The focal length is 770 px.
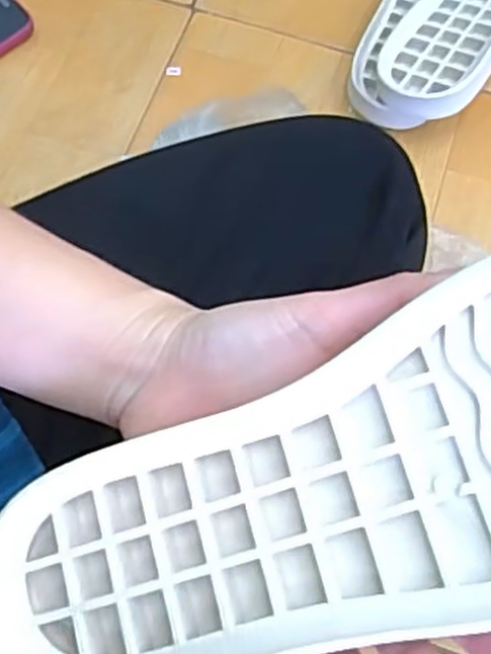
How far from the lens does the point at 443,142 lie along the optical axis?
1.896 ft

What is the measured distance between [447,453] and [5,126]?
46.8cm

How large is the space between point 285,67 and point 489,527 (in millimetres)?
452

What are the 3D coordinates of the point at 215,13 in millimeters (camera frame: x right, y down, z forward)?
(-26, -267, 622)

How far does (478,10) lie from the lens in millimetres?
580

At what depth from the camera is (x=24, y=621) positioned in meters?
0.287

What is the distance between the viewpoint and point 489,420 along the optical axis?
0.825 ft

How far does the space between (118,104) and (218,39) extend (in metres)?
0.102

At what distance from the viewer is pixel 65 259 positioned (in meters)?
0.302

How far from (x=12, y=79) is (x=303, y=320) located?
43.3 cm

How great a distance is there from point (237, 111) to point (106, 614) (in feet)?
1.124

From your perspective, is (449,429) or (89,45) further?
(89,45)

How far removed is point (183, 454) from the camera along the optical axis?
274 mm

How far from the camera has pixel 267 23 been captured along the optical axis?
62.2 centimetres

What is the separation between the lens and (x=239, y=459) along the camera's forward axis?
271 millimetres

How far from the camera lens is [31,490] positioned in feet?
0.922

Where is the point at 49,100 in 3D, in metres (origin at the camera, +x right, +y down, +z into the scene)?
(-0.158, -0.182, 0.596)

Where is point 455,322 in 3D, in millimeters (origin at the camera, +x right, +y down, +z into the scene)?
(69, -3, 257)

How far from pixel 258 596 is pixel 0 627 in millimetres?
90
